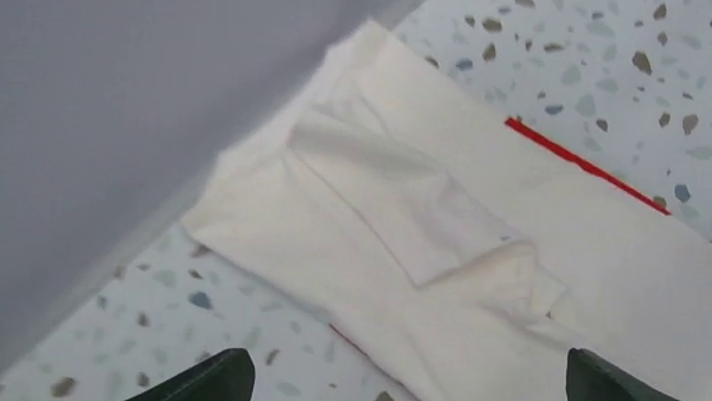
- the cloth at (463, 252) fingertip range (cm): 28
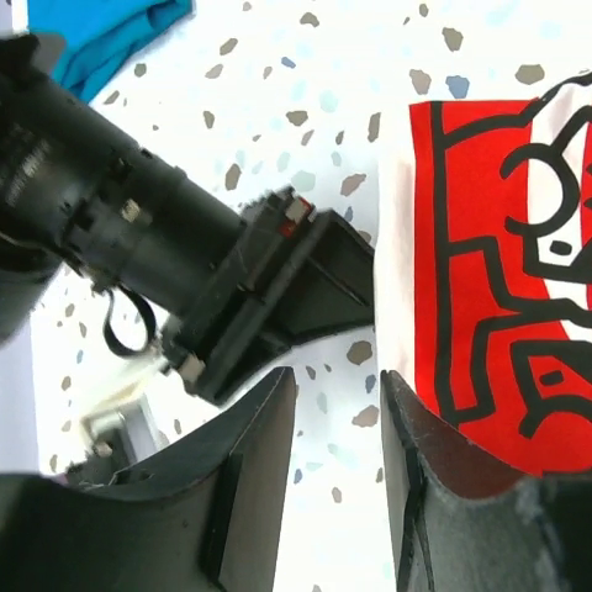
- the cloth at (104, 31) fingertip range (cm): 43
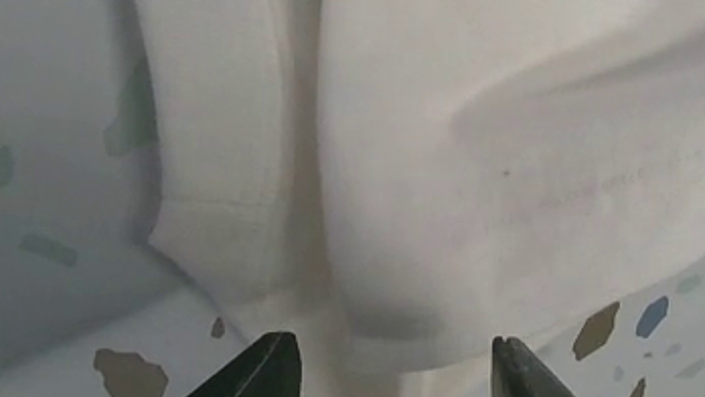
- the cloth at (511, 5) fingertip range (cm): 7
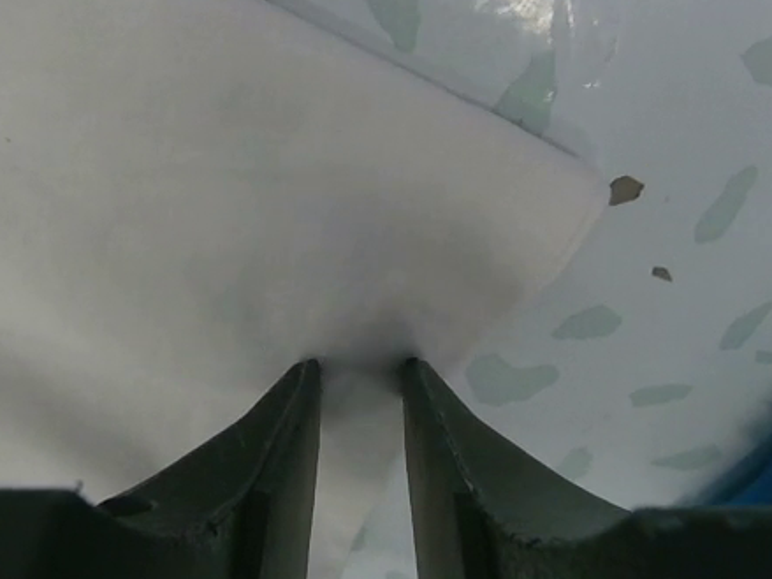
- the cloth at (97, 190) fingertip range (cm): 6
